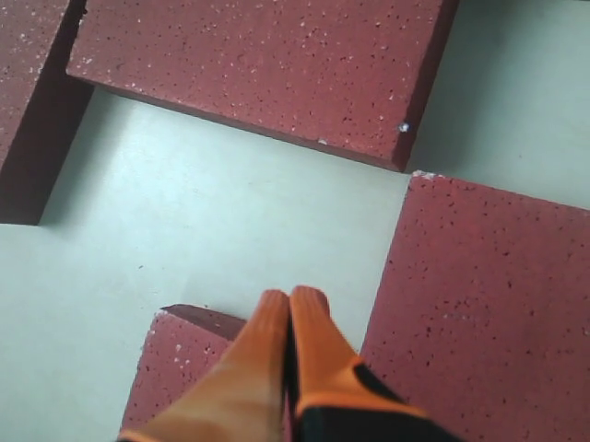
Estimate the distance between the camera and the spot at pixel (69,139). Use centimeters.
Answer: 37.2
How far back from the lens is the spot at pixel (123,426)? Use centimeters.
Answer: 26.9
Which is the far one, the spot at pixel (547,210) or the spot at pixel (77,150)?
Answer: spot at pixel (77,150)
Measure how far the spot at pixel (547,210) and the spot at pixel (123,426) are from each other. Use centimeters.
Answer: 25.7
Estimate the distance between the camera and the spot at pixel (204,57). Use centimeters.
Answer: 28.3
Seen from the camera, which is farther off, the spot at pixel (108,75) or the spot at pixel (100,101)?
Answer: spot at pixel (100,101)
